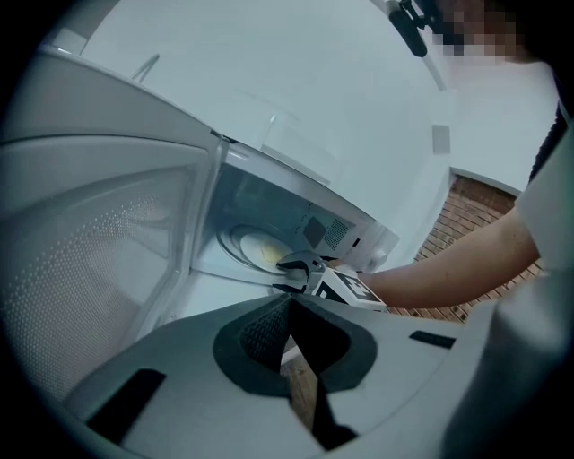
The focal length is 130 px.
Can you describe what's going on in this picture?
A wide-angle camera on a gripper looks toward a white microwave with its door hanging open. A round dish sits inside, and a person's arm reaches in from the right with another gripper near the opening. White surfaces surround the appliance, and part of a brick-patterned area shows on the right.
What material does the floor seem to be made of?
Reddish-brown brick or tile
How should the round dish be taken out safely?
Grip it firmly by the rim and keep it level as you slide it out, in case it is hot or holding food.
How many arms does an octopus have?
An octopus has eight arms.
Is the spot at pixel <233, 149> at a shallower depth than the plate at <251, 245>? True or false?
true
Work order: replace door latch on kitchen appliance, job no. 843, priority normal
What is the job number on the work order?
Job no. 843
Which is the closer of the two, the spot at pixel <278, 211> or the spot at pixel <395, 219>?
spot at pixel <278, 211>
